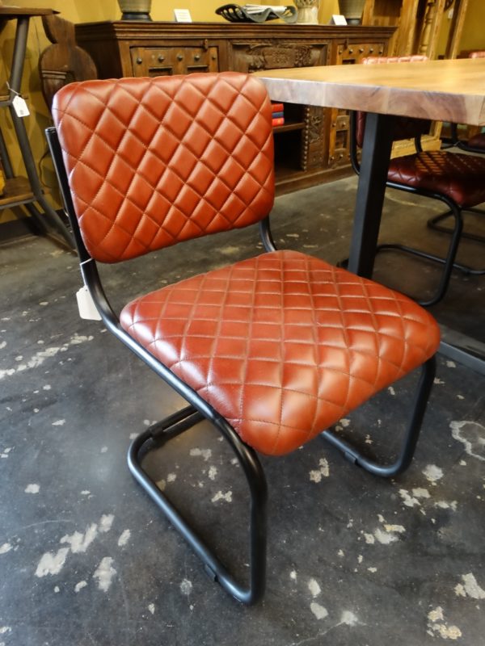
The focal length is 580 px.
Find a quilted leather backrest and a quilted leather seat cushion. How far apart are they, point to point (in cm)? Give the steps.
Quilted leather backrest: at (164, 159), depth ~ 105.9 cm
Quilted leather seat cushion: at (283, 343), depth ~ 92.3 cm
Gap across the image ~ 39.3 cm
Depth gap = 105.9 - 92.3 = 13.6 cm
Total distance = sqrt(gap across the image**2 + depth gap**2) = sqrt(39.3**2 + 13.6**2) = 41.6 cm
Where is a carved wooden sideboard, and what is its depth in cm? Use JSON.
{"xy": [248, 52], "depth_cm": 272.9}
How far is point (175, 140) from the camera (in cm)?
106.2
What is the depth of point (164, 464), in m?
1.332
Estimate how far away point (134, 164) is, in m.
1.025
